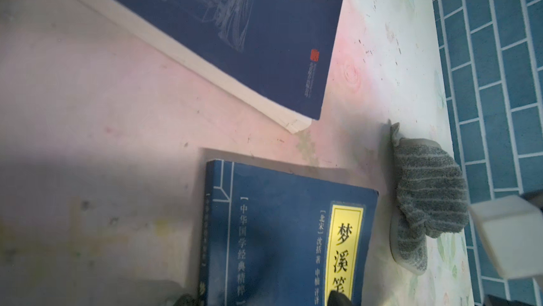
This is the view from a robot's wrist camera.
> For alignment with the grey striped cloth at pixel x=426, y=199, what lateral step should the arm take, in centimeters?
Right: 17.2 cm.
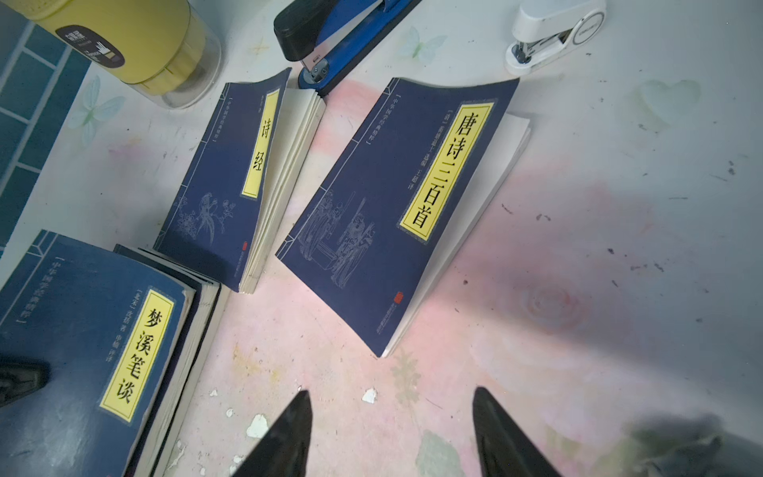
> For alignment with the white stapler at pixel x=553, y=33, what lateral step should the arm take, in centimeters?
Right: 12.4 cm.
